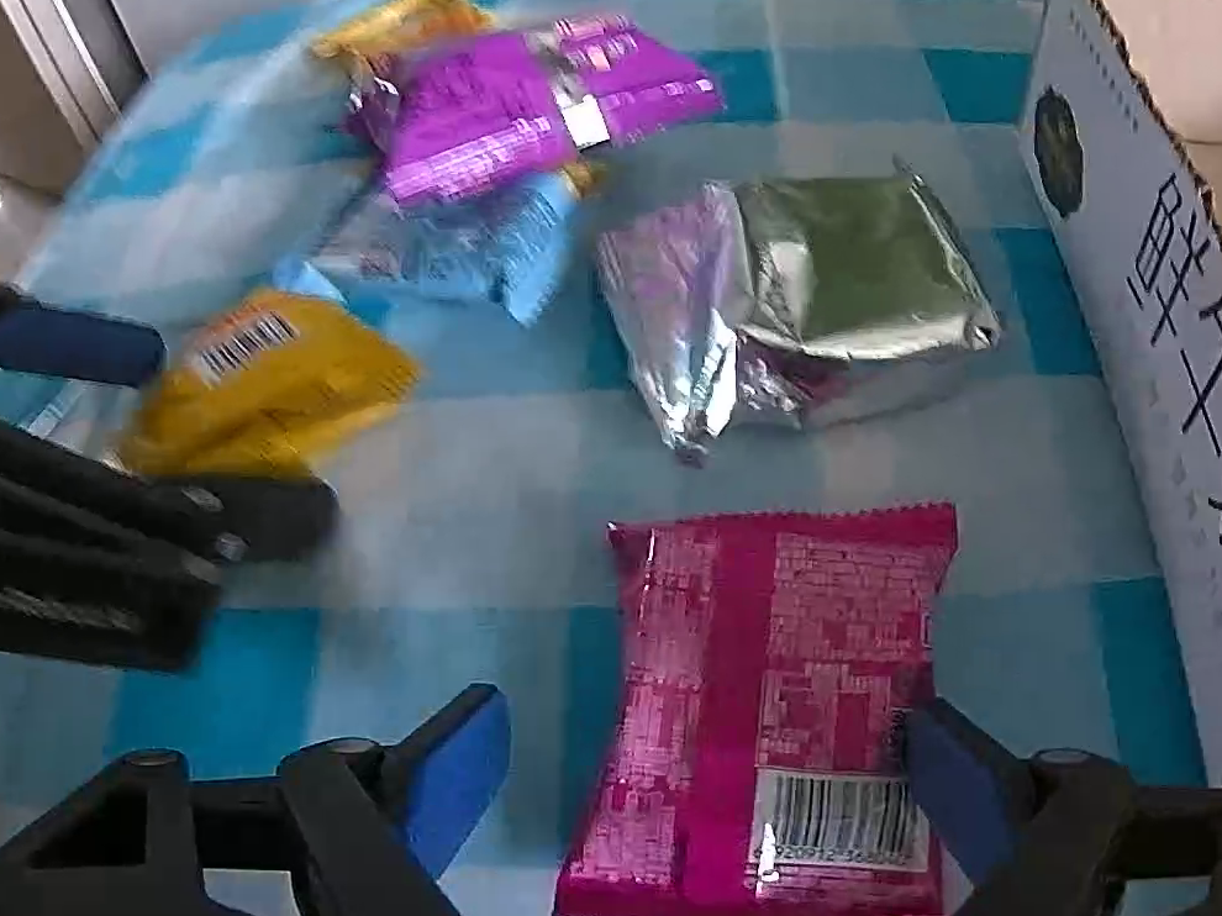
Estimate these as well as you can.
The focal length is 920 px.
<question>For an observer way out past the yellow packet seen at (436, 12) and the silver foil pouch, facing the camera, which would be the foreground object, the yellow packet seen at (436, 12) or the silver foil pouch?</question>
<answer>the yellow packet</answer>
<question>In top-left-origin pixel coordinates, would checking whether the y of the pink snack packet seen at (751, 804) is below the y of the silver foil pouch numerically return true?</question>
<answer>no</answer>
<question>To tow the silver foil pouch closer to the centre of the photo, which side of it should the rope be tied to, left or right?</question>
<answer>left</answer>
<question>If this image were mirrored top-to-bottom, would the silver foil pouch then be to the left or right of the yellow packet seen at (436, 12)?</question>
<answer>right</answer>
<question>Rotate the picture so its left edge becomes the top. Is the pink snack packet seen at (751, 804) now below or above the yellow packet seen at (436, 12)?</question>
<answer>below</answer>
